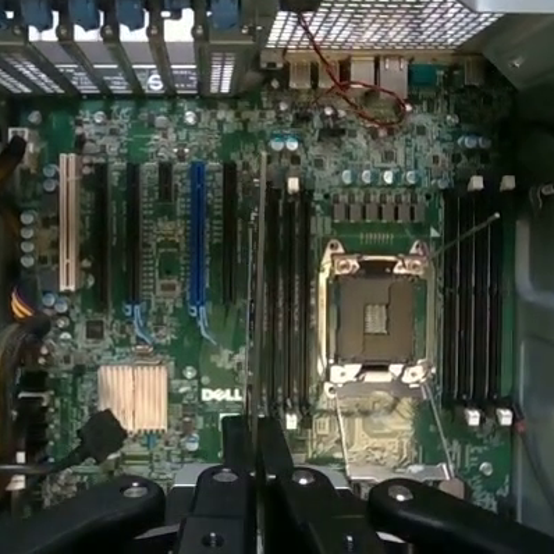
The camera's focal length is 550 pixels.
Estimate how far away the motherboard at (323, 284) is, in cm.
35.3
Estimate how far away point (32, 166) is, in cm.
34.7
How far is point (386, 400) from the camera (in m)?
0.359
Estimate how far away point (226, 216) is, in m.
0.350
